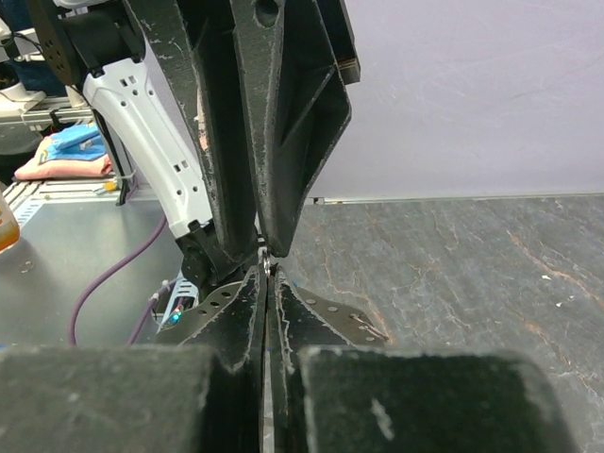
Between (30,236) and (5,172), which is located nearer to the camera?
(30,236)

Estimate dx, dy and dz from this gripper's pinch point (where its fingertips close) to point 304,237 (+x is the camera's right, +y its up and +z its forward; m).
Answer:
(0.015, 0.000, 0.508)

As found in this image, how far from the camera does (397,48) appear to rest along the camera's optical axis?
639 millimetres

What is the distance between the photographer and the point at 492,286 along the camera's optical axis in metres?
0.557

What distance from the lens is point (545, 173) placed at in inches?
30.25

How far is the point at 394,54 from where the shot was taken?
64.5 centimetres

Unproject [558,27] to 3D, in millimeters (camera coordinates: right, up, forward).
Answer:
(370, 288, 616)

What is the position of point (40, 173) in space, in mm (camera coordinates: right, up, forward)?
(-570, 116, 845)

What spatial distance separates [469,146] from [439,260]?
0.841ft

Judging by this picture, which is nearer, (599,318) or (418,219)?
(599,318)

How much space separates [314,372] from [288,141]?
0.399 ft

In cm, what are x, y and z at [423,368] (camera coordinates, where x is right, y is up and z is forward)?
(0.9, -1.1, 3.3)

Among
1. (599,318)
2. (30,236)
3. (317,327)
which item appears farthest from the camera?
(30,236)

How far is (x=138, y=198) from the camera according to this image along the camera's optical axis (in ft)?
2.526

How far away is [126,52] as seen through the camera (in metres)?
0.421

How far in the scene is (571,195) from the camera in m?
0.702

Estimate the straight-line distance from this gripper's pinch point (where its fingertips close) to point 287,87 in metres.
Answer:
0.069

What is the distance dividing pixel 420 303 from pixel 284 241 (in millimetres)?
438

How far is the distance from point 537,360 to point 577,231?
0.262 m

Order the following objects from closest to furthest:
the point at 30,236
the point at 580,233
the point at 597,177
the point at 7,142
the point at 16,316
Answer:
1. the point at 16,316
2. the point at 580,233
3. the point at 30,236
4. the point at 597,177
5. the point at 7,142

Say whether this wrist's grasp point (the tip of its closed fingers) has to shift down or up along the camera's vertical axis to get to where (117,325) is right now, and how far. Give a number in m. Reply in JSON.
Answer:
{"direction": "down", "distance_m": 0.115}

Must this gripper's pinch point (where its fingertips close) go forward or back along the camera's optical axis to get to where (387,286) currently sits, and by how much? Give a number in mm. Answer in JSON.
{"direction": "forward", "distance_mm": 417}

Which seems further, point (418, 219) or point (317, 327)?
point (418, 219)

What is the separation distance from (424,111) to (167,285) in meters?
0.503

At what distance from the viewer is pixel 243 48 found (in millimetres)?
132

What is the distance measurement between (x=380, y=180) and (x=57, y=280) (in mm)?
587

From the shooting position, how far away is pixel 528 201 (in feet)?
2.286
